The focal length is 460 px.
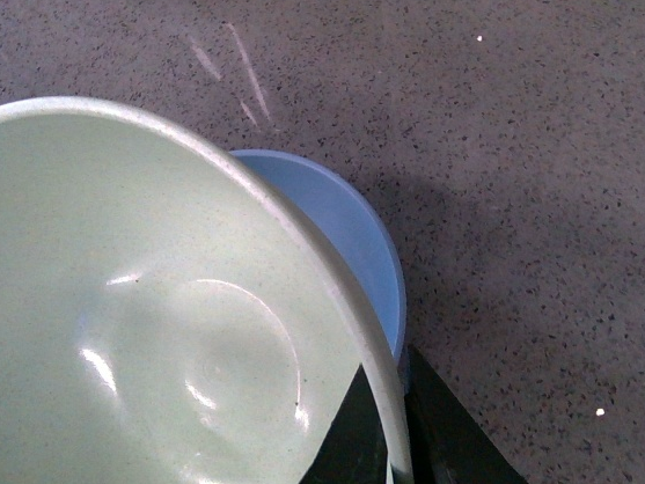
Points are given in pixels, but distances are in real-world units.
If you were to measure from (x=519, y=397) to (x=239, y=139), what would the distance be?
19.9 cm

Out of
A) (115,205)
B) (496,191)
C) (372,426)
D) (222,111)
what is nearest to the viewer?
(372,426)

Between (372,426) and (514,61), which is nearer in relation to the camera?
(372,426)

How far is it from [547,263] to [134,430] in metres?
0.18

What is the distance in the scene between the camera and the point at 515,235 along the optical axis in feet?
0.72

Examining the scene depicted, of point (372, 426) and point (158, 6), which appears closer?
point (372, 426)

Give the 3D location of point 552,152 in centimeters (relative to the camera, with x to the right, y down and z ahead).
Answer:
(11.6, -4.5, 22.9)

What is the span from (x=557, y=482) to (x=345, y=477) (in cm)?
16.9

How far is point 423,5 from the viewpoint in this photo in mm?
272

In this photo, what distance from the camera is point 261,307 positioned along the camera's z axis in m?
0.13

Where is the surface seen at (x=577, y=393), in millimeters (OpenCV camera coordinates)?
(111, 66, 193)

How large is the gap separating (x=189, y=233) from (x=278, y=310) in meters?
0.03

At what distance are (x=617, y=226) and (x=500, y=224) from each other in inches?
2.10

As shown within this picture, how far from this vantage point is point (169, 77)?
29.4 cm

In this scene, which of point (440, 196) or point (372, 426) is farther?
point (440, 196)

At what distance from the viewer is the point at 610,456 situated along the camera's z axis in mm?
183

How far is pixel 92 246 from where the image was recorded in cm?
13.2

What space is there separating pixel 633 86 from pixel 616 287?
0.353ft

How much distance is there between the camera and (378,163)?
0.810 feet

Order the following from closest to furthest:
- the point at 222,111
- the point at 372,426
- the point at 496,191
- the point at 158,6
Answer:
the point at 372,426
the point at 496,191
the point at 222,111
the point at 158,6

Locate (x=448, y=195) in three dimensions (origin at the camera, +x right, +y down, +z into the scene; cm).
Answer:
(6.4, -2.4, 23.3)

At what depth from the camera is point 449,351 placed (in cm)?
21.0

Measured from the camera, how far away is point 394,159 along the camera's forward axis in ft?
0.81
